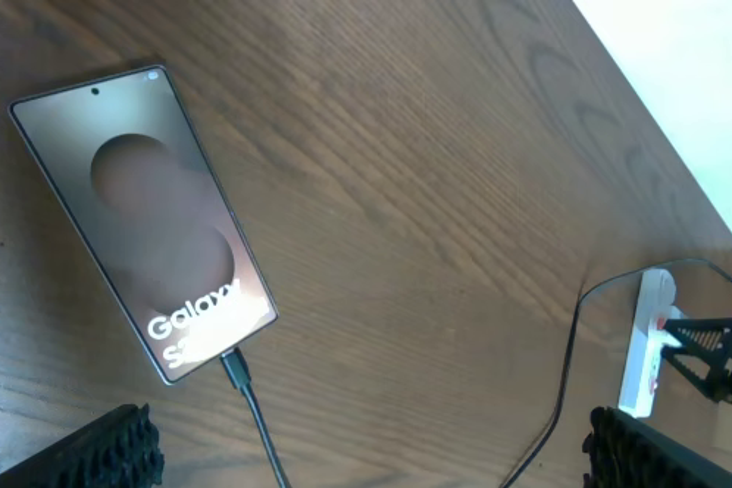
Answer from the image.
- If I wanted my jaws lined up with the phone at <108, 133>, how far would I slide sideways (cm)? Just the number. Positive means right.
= -14.0
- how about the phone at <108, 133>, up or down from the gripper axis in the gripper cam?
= up
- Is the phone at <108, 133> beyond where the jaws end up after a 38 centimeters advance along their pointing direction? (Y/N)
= N
